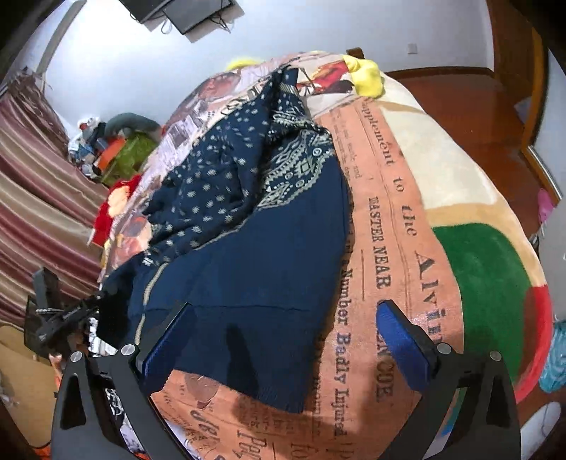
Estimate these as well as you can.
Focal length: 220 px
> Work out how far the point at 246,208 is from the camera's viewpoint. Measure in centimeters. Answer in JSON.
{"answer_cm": 26.6}
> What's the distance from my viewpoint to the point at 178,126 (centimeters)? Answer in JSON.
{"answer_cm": 67.4}
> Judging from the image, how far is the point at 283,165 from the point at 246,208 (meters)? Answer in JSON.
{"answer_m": 0.086}
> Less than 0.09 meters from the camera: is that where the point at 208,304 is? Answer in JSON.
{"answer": false}
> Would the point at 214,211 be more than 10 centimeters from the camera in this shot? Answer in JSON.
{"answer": true}
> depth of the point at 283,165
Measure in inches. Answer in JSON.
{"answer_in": 11.6}
